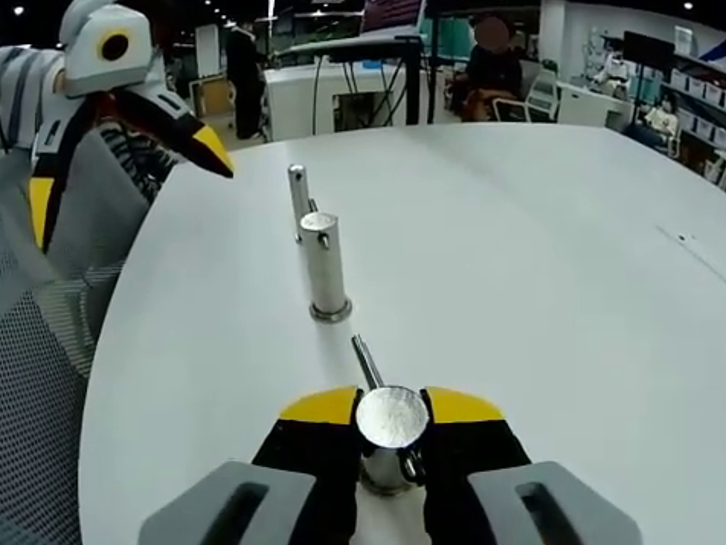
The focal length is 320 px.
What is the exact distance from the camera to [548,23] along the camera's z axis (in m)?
3.76

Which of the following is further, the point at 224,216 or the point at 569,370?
the point at 224,216

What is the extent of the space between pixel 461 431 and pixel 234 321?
0.16 meters

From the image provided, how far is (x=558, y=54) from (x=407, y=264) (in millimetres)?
6164

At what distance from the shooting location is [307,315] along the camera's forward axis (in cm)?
20.0

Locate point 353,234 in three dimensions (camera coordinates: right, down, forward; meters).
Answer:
(-0.008, -0.032, 0.272)

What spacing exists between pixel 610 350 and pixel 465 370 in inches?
4.03

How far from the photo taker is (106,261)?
0.27m

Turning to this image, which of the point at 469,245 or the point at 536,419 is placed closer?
the point at 536,419

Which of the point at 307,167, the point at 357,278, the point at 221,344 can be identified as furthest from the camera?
the point at 307,167

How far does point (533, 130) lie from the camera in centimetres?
58.1

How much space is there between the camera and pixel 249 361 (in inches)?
6.75

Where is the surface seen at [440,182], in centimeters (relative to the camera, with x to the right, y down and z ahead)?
(8.8, -10.3, 35.5)

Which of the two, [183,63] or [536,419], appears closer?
[536,419]

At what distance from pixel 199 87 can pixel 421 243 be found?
18.563 feet

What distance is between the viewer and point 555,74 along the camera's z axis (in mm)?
2599

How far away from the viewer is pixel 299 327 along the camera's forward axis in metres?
0.19

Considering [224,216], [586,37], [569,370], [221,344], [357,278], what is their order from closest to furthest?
[569,370], [221,344], [357,278], [224,216], [586,37]

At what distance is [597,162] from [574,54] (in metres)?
5.79

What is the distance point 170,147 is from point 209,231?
9.2cm

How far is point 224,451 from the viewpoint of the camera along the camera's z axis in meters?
0.13

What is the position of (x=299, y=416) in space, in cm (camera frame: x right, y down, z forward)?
(-2.0, 4.5, 9.2)

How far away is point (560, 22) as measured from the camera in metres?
3.52
